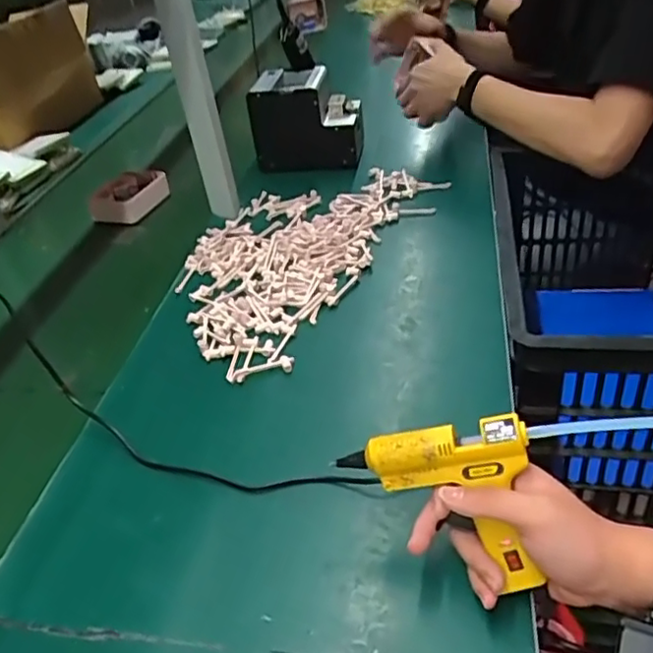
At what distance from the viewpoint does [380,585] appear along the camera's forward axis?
482 mm

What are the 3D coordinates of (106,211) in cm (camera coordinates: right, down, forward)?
(-37.2, -19.4, 104.4)

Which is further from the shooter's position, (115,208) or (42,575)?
(115,208)

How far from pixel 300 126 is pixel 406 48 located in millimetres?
250

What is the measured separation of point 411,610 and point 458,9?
1.76m

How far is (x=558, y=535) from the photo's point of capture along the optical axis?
40.4 cm

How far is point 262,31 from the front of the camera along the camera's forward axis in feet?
8.24

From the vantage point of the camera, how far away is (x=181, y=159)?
1.12 metres

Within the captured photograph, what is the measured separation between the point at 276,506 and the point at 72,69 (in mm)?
1348

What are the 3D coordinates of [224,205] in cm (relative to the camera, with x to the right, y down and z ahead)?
(-16.1, -19.2, 97.5)

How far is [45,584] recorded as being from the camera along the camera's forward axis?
51.0cm

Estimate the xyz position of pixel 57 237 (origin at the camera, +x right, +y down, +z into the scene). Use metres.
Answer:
(-0.621, -0.205, 1.424)

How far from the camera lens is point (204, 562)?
504 mm

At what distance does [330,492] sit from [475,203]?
1.918 ft

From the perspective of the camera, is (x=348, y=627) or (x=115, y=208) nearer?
(x=348, y=627)

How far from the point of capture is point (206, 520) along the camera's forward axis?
53.2cm

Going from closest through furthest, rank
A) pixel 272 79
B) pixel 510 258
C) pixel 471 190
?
pixel 510 258, pixel 471 190, pixel 272 79

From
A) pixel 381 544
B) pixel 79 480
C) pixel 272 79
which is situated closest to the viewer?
pixel 381 544

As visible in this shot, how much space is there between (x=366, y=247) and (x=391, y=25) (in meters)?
0.48

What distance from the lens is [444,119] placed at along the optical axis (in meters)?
1.08

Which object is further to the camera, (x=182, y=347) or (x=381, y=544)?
(x=182, y=347)

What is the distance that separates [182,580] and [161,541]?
0.04 m

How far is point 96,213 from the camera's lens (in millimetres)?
1053
